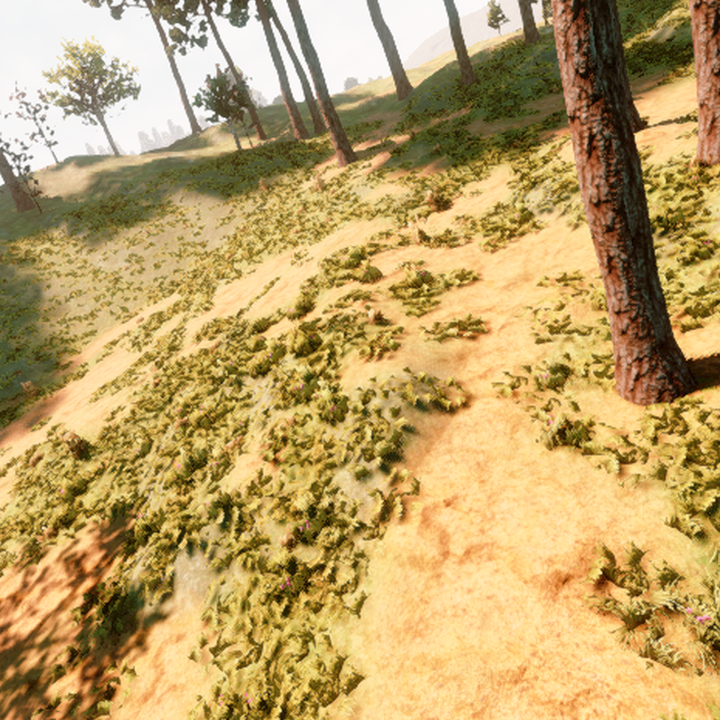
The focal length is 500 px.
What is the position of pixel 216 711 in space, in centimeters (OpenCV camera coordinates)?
(-160, 379, 569)

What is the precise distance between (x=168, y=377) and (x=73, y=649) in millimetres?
7730

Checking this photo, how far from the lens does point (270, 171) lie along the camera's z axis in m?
30.2

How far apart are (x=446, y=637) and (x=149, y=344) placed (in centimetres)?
1669

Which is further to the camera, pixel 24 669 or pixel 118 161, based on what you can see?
pixel 118 161

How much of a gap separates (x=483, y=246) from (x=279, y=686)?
1045cm

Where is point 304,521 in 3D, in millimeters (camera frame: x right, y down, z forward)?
(-832, 2264, 7305)

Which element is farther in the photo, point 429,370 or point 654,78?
point 654,78

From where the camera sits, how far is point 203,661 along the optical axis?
6.77m

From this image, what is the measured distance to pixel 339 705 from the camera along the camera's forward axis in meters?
5.35

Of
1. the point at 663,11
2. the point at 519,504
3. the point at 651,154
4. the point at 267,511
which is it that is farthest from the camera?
the point at 663,11

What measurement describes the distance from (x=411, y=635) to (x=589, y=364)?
465 centimetres

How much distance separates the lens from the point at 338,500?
7.44 meters

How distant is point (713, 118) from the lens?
9864 mm

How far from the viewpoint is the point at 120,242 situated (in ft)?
90.3

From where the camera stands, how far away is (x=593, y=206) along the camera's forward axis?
230 inches

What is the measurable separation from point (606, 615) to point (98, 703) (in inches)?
256

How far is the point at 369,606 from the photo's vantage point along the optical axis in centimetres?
611

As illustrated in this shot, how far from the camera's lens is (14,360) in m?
22.1

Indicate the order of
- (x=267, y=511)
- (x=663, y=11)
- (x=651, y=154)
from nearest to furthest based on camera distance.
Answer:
(x=267, y=511) < (x=651, y=154) < (x=663, y=11)

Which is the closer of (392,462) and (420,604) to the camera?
(420,604)

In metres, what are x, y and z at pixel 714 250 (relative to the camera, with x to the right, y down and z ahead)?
(5.85, -1.88, 8.68)

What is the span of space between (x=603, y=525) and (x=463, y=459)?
76.7 inches
